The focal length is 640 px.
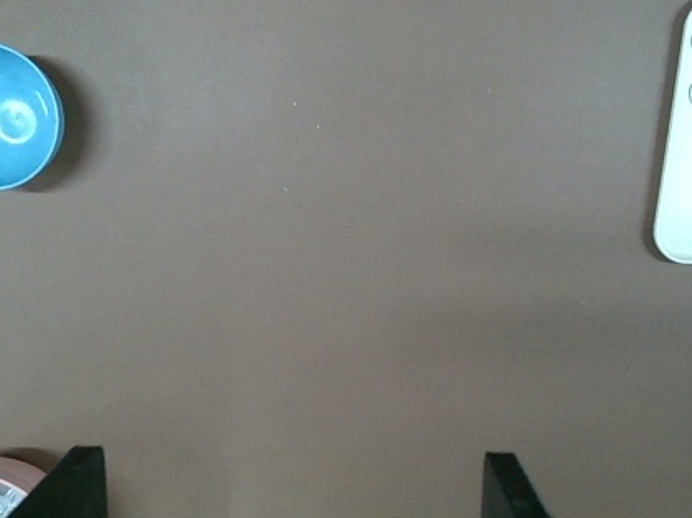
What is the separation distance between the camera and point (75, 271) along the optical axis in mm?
664

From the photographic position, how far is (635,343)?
68.1cm

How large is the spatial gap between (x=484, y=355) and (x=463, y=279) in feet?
0.281

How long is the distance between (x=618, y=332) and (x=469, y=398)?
6.74 inches

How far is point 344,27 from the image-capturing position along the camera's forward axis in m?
0.624

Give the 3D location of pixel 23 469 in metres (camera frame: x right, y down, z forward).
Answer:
(-0.339, 0.222, 0.670)

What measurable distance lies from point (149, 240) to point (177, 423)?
0.201 metres

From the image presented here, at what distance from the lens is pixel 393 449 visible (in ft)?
2.294

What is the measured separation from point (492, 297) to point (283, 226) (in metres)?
0.230

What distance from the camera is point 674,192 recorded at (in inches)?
25.68

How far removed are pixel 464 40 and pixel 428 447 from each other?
0.428 meters

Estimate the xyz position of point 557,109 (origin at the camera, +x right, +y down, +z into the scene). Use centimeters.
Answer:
(21.1, -15.0, 64.0)

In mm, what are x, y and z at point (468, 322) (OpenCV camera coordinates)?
(128, 66, 676)

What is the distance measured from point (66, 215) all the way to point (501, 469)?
61.2 cm

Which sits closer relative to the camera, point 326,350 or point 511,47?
point 511,47

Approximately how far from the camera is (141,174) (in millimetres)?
647

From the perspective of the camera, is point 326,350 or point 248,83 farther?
point 326,350

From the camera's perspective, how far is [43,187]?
64.9cm

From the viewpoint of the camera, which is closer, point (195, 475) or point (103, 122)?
point (103, 122)

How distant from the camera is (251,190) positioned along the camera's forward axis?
651 millimetres

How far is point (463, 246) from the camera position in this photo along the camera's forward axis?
0.662 metres
